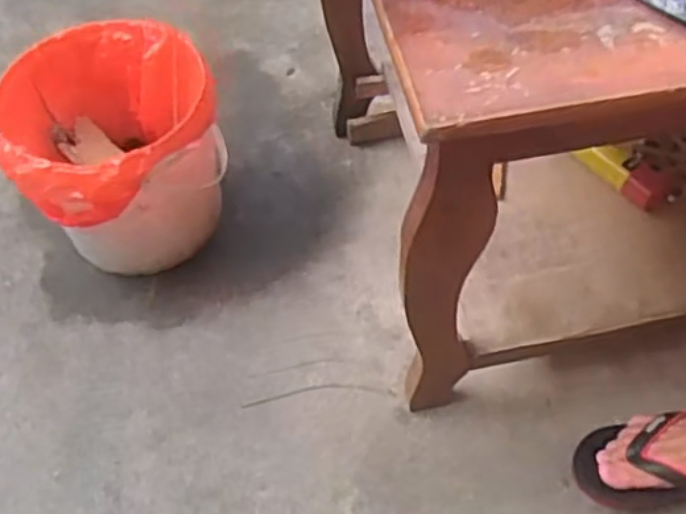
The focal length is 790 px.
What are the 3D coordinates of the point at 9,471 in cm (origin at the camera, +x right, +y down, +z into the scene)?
(-39.4, 25.3, 94.9)

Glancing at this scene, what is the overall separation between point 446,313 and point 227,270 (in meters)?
0.41

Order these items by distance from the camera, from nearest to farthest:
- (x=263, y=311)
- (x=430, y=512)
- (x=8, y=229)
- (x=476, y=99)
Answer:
(x=476, y=99), (x=430, y=512), (x=263, y=311), (x=8, y=229)

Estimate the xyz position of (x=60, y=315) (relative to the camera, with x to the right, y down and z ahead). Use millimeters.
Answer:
(-379, 78, 1070)

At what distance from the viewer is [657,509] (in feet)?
2.86

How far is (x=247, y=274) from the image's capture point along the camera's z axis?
1.09 metres

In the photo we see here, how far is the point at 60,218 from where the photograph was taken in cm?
97.9

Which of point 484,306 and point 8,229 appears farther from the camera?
point 8,229

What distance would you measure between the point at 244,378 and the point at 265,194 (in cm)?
30.3

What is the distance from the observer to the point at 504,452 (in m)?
0.92

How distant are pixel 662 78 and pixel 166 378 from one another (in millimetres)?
688

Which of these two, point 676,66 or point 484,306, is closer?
point 676,66

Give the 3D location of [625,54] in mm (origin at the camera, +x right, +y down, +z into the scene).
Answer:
(212, -152, 592)

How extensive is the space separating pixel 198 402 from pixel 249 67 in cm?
61.0

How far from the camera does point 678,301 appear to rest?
2.964 ft

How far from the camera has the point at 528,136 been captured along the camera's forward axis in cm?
58.7

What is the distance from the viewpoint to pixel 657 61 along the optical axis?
1.918ft

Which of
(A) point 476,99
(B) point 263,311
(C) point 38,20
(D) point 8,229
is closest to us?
(A) point 476,99

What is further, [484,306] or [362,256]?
[362,256]

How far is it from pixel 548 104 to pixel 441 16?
0.404 ft

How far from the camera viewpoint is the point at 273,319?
1037 mm

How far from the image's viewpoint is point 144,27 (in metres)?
1.05

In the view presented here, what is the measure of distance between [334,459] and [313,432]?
4.2 centimetres
